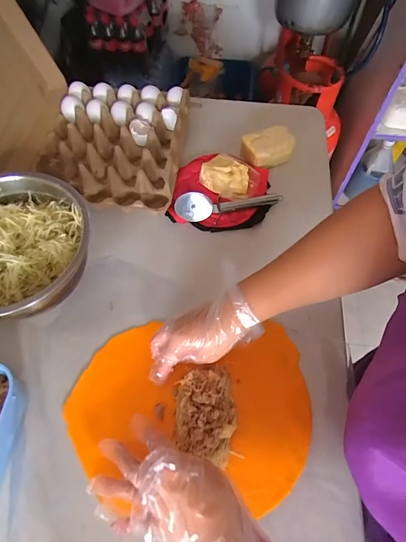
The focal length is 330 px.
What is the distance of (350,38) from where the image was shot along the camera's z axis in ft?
4.56

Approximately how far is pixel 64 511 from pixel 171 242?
372 mm

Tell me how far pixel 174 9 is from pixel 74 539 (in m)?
1.73

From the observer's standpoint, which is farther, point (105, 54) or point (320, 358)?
point (105, 54)

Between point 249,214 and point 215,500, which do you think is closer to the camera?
point 215,500

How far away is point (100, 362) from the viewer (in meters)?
0.45

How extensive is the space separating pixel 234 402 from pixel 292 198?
67.2 cm

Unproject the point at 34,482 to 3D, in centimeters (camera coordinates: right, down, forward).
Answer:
(-18.6, 23.3, 36.8)

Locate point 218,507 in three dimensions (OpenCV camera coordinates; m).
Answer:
(0.013, 0.208, 0.295)

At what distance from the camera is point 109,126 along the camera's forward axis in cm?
62.5

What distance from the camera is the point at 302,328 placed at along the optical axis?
0.47 m

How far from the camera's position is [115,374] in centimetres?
44.4

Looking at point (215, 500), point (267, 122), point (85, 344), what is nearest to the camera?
point (215, 500)

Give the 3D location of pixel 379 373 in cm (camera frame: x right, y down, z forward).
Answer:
(11.8, 6.8, 22.2)

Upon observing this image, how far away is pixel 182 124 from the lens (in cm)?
59.5

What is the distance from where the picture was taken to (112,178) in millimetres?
551

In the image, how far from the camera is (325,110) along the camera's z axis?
3.763ft

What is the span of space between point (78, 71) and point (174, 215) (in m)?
1.05

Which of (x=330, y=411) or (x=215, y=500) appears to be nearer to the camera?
(x=215, y=500)

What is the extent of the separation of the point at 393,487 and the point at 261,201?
17.50 inches

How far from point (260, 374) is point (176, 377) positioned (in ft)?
0.36

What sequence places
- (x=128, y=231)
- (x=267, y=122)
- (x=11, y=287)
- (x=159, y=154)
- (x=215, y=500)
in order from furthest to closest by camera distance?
(x=267, y=122) → (x=159, y=154) → (x=128, y=231) → (x=11, y=287) → (x=215, y=500)

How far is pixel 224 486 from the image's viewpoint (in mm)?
310
